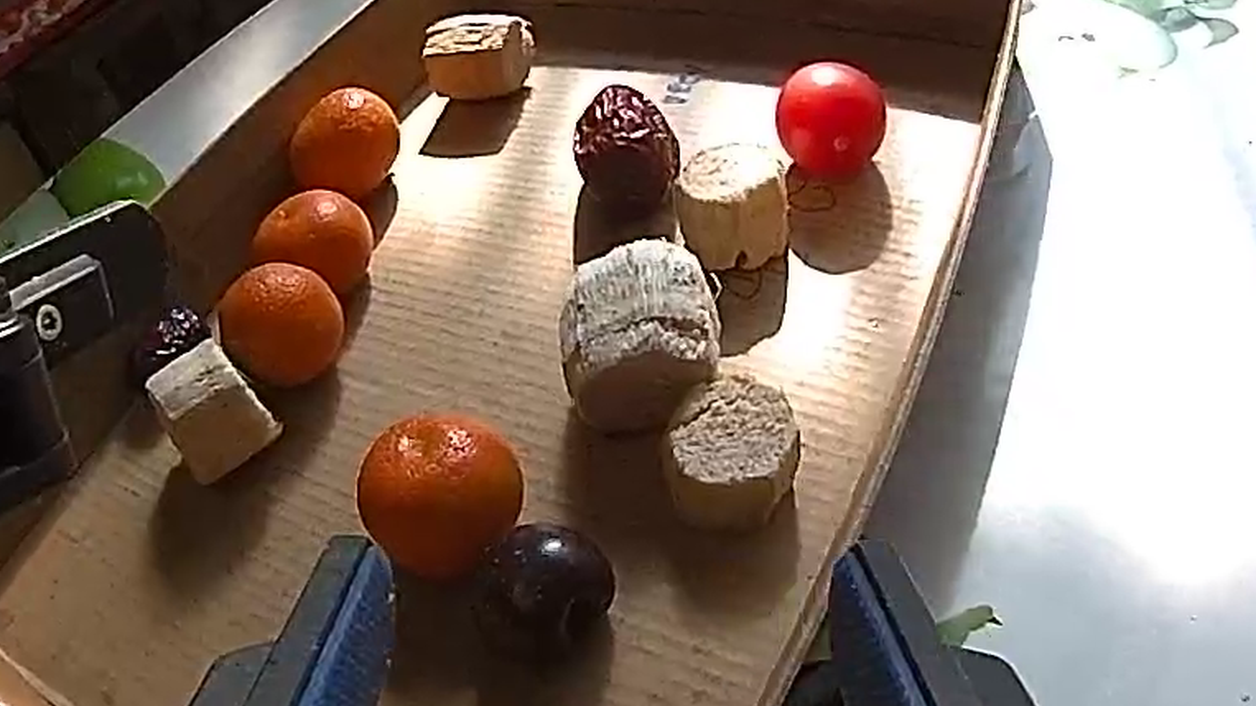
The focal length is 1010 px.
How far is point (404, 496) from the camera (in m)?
0.188
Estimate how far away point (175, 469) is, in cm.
24.0
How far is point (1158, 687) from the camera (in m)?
0.154
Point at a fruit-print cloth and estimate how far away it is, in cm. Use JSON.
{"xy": [1197, 181], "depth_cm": 23.7}
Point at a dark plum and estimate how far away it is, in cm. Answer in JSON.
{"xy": [542, 591], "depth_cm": 17.6}
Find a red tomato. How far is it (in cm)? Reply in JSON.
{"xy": [830, 116], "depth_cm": 24.9}
